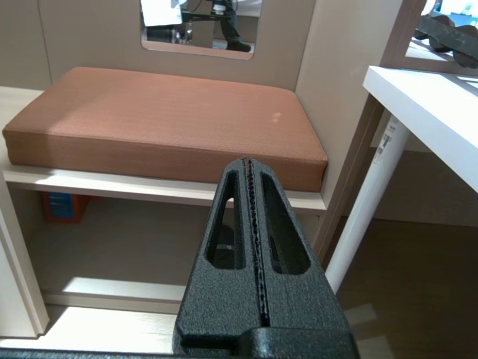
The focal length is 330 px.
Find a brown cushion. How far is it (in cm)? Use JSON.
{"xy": [162, 118], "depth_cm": 76.1}
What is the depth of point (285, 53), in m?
0.98
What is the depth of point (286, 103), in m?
0.91
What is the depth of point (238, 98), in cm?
90.4
